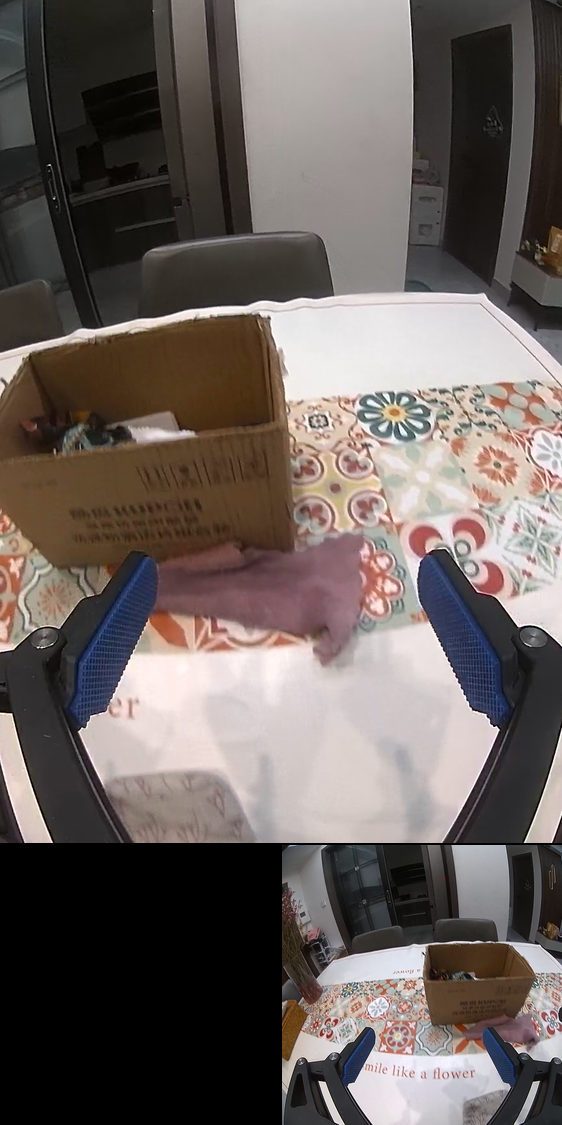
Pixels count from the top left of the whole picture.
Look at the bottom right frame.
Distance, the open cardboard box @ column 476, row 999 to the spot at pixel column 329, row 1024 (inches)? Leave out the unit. 19.1
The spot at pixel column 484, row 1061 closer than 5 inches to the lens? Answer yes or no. No
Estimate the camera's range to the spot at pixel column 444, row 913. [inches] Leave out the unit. 58.0
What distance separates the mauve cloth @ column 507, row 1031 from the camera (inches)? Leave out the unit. 10.5
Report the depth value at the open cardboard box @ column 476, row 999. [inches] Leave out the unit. 10.0
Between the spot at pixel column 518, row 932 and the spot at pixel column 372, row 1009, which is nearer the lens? spot at pixel column 372, row 1009
